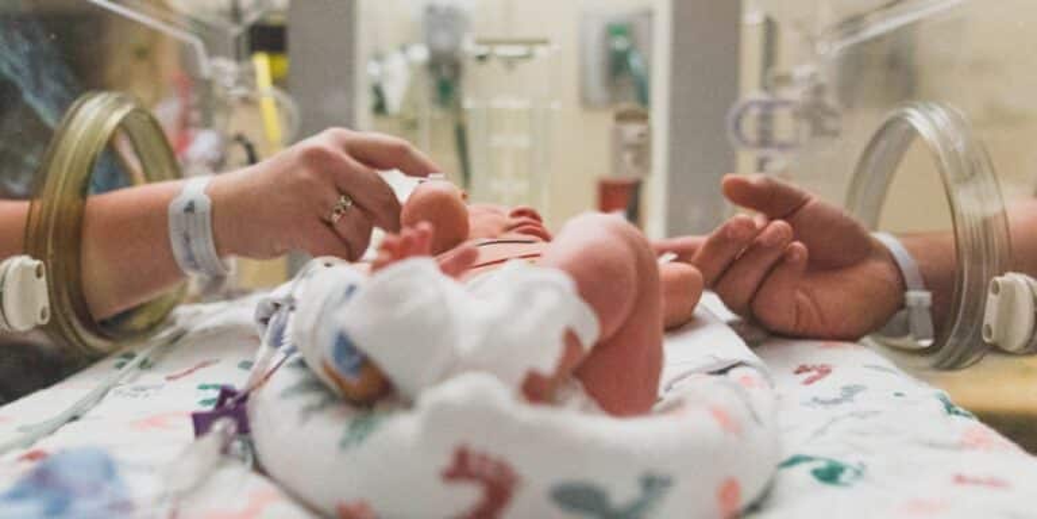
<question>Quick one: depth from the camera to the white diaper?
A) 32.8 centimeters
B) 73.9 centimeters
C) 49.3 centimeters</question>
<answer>B</answer>
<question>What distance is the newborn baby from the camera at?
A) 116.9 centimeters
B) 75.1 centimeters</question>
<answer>B</answer>
